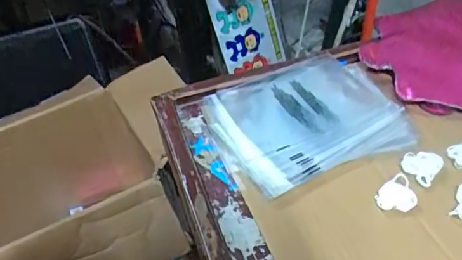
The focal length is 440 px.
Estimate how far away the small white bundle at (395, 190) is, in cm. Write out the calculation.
Opposite edges: (377, 206), (410, 188)
Actual size ≈ 3.6 cm
Size in pixels = sqrt((410 - 377)^2 + (206 - 188)^2) = 38 px
Depth = focal length * actual size / size in pixels = 440 * 3.6 / 38 = 41.7 cm
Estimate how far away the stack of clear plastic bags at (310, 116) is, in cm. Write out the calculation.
Opposite edges: (236, 162), (395, 102)
Actual size ≈ 19.7 cm
Size in pixels = sqrt((395 - 236)^2 + (162 - 102)^2) = 170 px
Depth = focal length * actual size / size in pixels = 440 * 19.7 / 170 = 51.0 cm
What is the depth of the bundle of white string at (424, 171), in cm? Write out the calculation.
Opposite edges: (405, 154), (436, 174)
Actual size ≈ 3.8 cm
Size in pixels = sqrt((436 - 405)^2 + (174 - 154)^2) = 37 px
Depth = focal length * actual size / size in pixels = 440 * 3.8 / 37 = 45.2 cm
